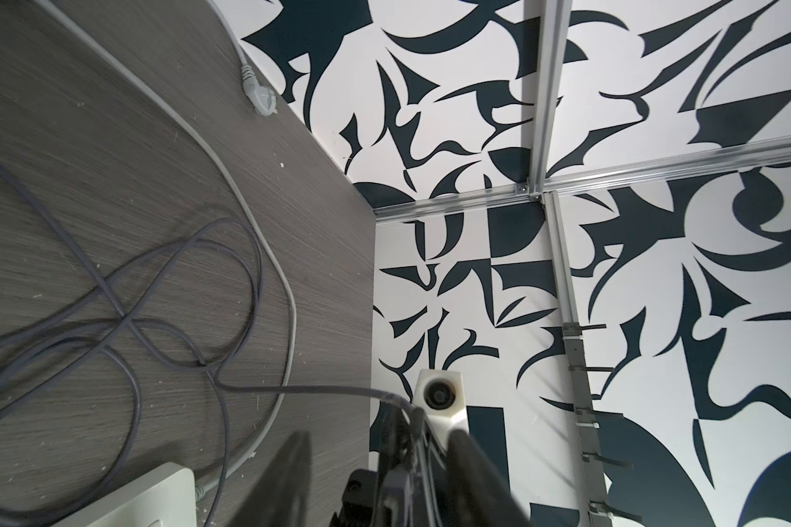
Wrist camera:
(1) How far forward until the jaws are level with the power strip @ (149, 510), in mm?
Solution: ~81 mm
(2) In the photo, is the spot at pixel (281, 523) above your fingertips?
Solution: no
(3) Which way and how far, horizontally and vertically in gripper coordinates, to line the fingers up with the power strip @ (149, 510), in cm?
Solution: 18 cm left, 18 cm down
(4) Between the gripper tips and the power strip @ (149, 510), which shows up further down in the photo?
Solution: the power strip @ (149, 510)
